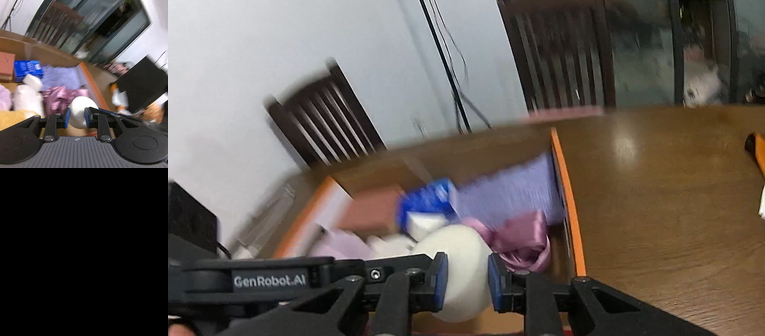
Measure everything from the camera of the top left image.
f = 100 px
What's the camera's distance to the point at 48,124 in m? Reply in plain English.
The distance from the camera to the point at 48,124 is 0.08 metres.

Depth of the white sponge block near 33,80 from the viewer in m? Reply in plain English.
From the viewpoint of this photo, the white sponge block near 33,80 is 0.18 metres away.

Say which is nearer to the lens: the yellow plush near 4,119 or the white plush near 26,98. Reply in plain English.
Of the yellow plush near 4,119 and the white plush near 26,98, the one in front from the camera's view is the yellow plush.

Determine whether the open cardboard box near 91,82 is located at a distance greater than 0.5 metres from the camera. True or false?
False.

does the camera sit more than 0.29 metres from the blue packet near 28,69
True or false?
False.

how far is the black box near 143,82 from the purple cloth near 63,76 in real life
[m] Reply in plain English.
The purple cloth near 63,76 and the black box near 143,82 are 0.46 metres apart.

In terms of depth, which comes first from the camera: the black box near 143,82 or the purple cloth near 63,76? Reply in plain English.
Between the purple cloth near 63,76 and the black box near 143,82, the nearer to the camera turns out to be the purple cloth.

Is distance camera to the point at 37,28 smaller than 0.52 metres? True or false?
False.

